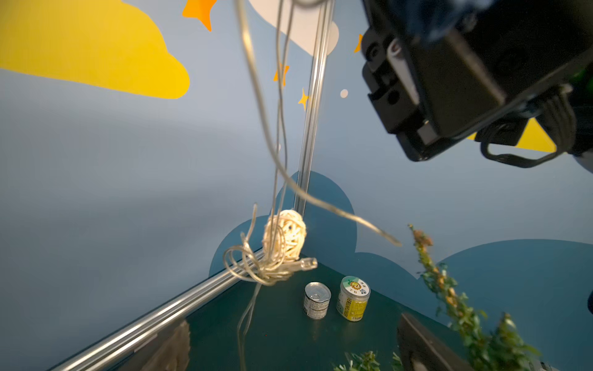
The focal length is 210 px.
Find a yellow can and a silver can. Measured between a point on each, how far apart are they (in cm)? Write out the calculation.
Yellow can: at (355, 290), depth: about 57.2 cm
Silver can: at (318, 294), depth: about 57.1 cm
Offset in the image plane: about 10.3 cm
Depth offset = 57.2 - 57.1 = 0.1 cm
Distance = sqrt(offset in the image plane^2 + depth offset^2) = sqrt(10.3^2 + 0.1^2) = 10.3 cm
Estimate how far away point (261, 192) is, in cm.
65.0
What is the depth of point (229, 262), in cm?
62.0
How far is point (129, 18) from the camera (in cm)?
29.1
